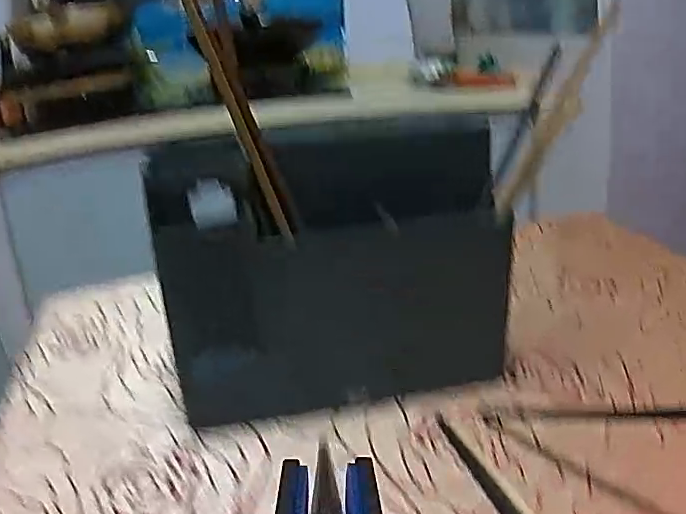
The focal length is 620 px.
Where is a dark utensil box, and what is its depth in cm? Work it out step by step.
Location: (388, 291)
Endpoints: (162, 290), (511, 237)
Size in the image = sqrt((511 - 162)^2 + (290 - 237)^2) = 353 px
Physical size: about 20.5 cm
Depth = focal length * physical size / size in the image = 620 * 20.5 / 353 = 36.0 cm
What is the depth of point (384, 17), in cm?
159.4
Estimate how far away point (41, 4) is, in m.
1.10
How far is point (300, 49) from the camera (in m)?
1.32
